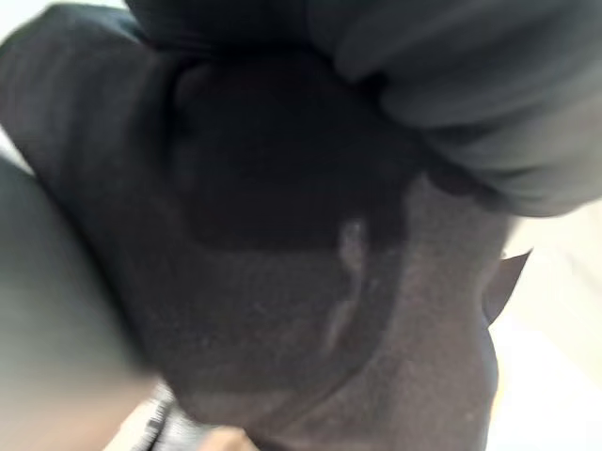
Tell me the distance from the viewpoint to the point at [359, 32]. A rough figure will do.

46 millimeters

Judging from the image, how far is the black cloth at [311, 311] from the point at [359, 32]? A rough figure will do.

51 millimeters

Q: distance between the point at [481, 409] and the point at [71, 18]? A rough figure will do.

138 millimeters

